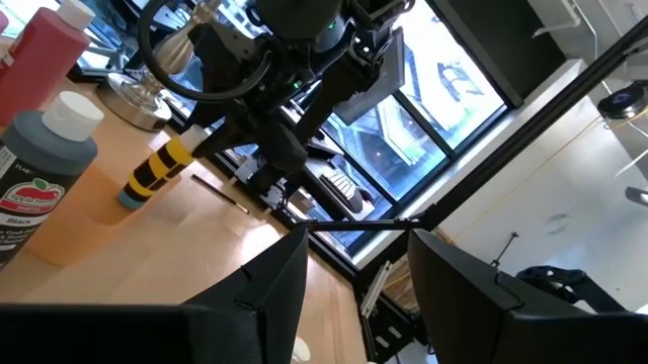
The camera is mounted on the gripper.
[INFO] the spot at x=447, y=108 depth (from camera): 3.6 m.
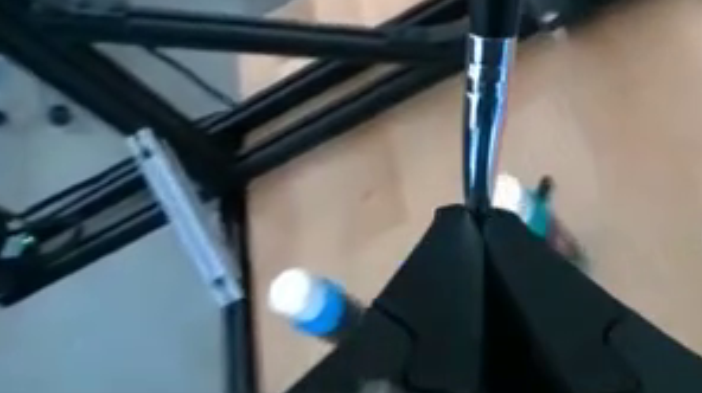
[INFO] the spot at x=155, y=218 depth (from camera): 0.7 m.
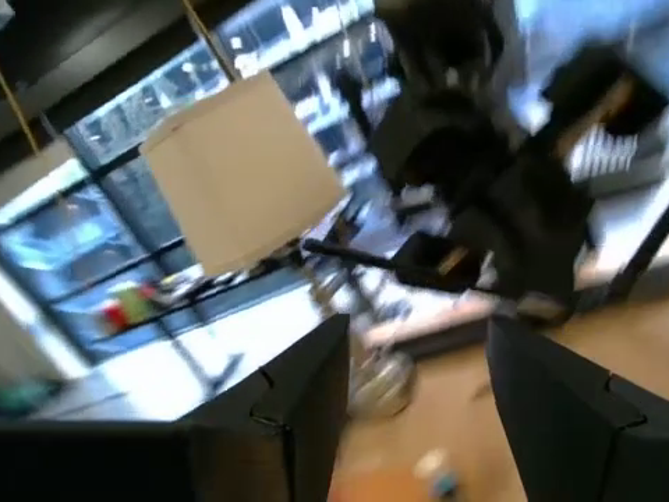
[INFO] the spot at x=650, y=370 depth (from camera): 0.6 m.
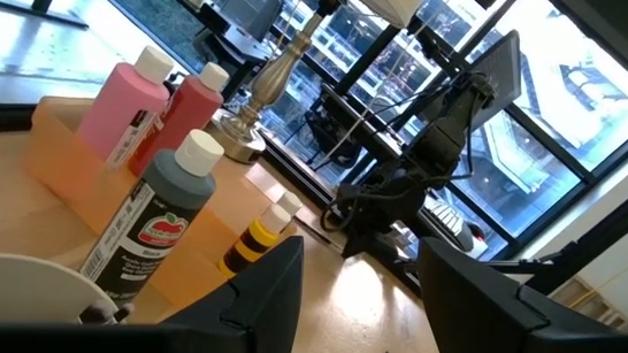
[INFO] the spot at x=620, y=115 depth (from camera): 3.1 m.
